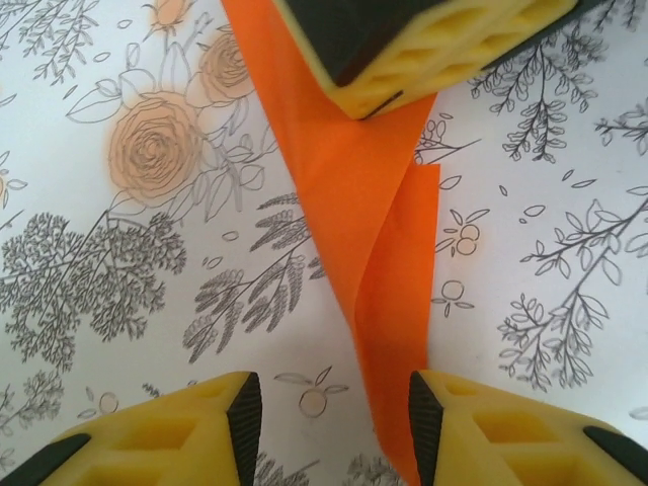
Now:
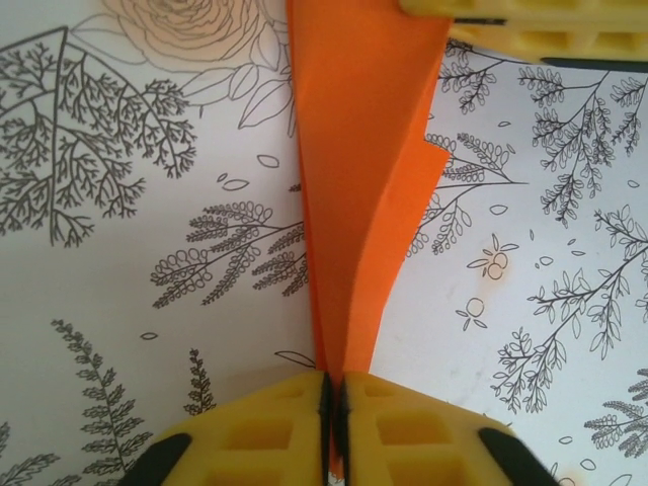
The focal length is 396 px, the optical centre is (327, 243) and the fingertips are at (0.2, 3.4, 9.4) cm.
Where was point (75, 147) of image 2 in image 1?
[127, 277]
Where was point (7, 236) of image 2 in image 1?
[112, 342]
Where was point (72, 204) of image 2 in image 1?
[133, 311]
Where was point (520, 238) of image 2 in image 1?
[489, 200]
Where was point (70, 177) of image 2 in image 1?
[129, 296]
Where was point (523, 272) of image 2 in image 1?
[506, 234]
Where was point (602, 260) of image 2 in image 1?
[631, 176]
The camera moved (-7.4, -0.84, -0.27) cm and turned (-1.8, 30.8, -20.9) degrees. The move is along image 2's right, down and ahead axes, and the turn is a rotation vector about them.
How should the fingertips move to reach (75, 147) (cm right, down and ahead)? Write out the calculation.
Match in image 1: (127, 277)
Lens distortion: small
Corrected for the turn = (127, 277) rotated by (1.8, -30.8, 20.9) degrees = (-286, 103)
Disparity in x = -286 - 75 = -361 px
Pixels from centre = -286 - 327 = -613 px
Depth = (focal length · move right - pixels from centre · move ahead) / disparity = (396 · (-7.4) - (-613) · (-0.27)) / (-361) = (-2930.4 - 165.51) / (-361) = -3095.91 / (-361) = 8.6 cm
Right of the camera = (x - centre x) · depth / focal length = (75 - 327) · 8.6 / 396 = -5.5 cm
Down from the camera = (y - centre y) · depth / focal length = (147 - 243) · 8.6 / 396 = -2.1 cm
Offset = (right, down, depth) - fingertips = (-5.5, -2.1, 8.6) - (0.2, 3.4, 9.4) = (-5.7, -5.5, -0.8) cm
Between the fingers? no
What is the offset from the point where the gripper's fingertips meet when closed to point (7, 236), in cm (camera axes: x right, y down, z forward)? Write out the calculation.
Match in image 1: (112, 342)
Lens distortion: small
Corrected for the turn = (112, 342) rotated by (1.8, -30.8, 20.9) degrees = (-379, 194)
Disparity in x = -379 - 7 = -386 px
Pixels from centre = -379 - 327 = -706 px
Depth = (focal length · move right - pixels from centre · move ahead) / disparity = (396 · (-7.4) - (-706) · (-0.27)) / (-386) = (-2930.4 - 190.62) / (-386) = -3121.02 / (-386) = 8.1 cm
Right of the camera = (x - centre x) · depth / focal length = (7 - 327) · 8.1 / 396 = -6.5 cm
Down from the camera = (y - centre y) · depth / focal length = (236 - 243) · 8.1 / 396 = -0.1 cm
Offset = (right, down, depth) - fingertips = (-6.5, -0.1, 8.1) - (0.2, 3.4, 9.4) = (-6.7, -3.5, -1.3) cm
Between the fingers? no
